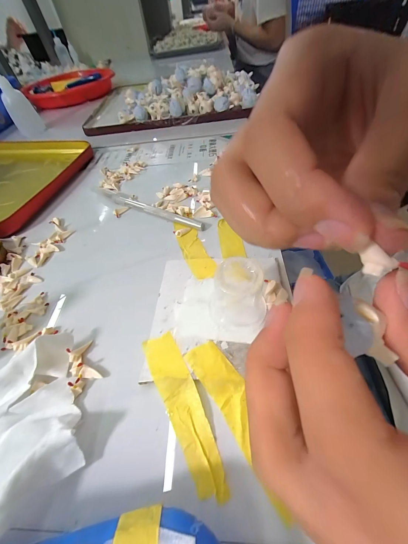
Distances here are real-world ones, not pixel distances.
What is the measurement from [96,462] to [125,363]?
4.8cm

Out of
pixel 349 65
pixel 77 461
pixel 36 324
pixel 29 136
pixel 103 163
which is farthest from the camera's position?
pixel 29 136

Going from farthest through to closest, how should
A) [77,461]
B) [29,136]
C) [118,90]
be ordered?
1. [118,90]
2. [29,136]
3. [77,461]

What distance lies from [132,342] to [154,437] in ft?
0.18

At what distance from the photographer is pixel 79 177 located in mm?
296

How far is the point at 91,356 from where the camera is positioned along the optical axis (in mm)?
147

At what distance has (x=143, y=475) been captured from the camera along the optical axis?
0.11 metres

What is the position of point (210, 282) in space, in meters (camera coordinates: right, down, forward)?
(0.004, 0.007, 0.166)

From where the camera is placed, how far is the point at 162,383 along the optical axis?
130 millimetres

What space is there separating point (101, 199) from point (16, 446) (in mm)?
219

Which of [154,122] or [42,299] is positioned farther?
[154,122]

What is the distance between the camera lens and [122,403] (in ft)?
0.42

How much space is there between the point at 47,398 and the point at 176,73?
48.1 centimetres

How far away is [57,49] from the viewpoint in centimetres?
76.0

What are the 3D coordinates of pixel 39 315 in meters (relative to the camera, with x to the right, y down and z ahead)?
(-0.123, 0.033, 0.169)

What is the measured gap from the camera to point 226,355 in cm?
13.5

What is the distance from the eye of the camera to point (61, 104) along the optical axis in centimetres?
50.8

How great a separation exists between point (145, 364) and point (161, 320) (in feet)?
0.10

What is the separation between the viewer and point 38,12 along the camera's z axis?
2.327 feet

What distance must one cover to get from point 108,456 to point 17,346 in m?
0.10

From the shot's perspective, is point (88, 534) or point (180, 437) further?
point (180, 437)

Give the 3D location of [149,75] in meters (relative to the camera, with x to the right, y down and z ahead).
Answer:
(-0.197, -0.712, 0.816)
